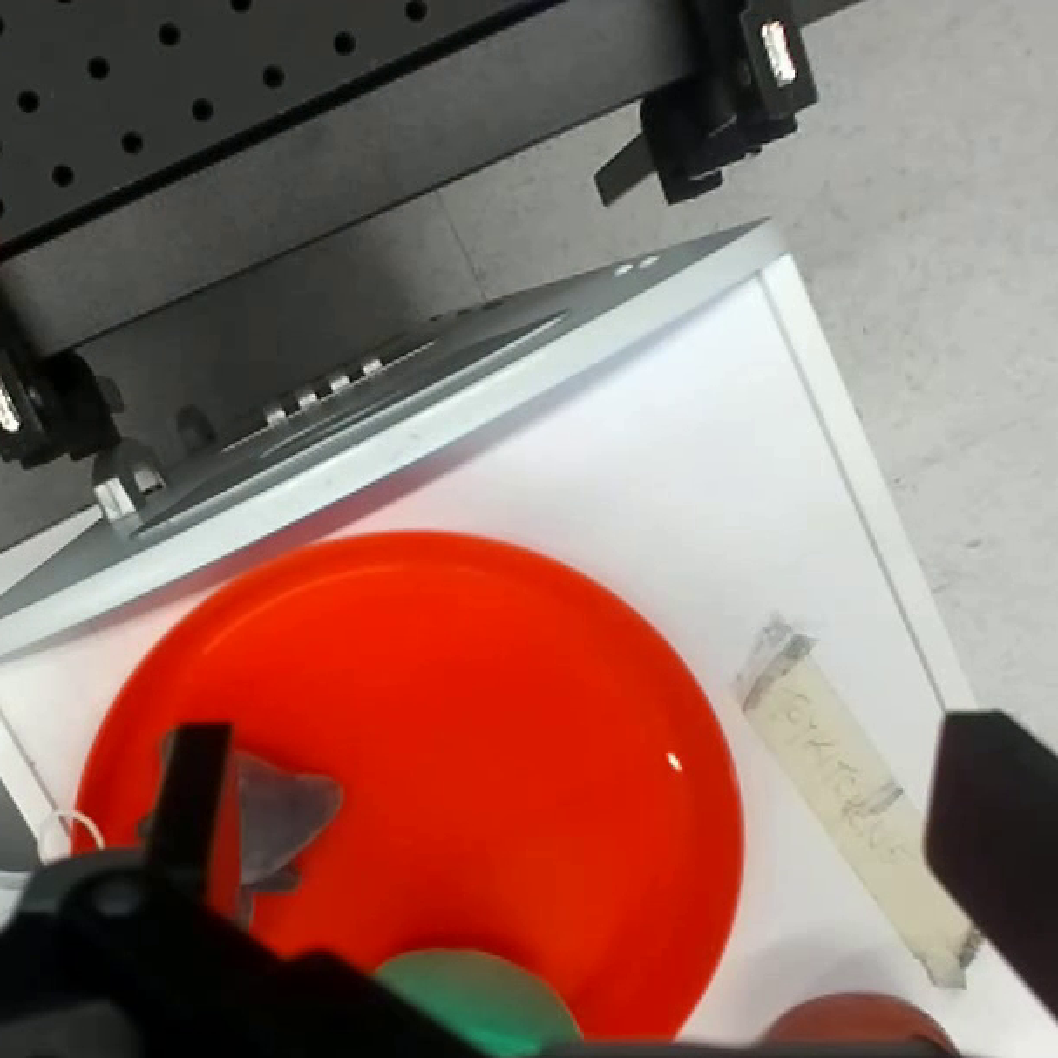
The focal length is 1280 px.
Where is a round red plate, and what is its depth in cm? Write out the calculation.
Pixel: (419, 664)
Edges: (132, 677), (741, 842)
Span in pixels = √((741 - 132)² + (842 - 677)²) = 631 px
True span ≈ 17.3 cm
Depth = focal length × true span / span in pixels = 1280 × 17.3 / 631 = 35.1 cm
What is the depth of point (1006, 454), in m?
1.170
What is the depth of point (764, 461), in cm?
34.7
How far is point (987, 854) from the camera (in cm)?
14.9
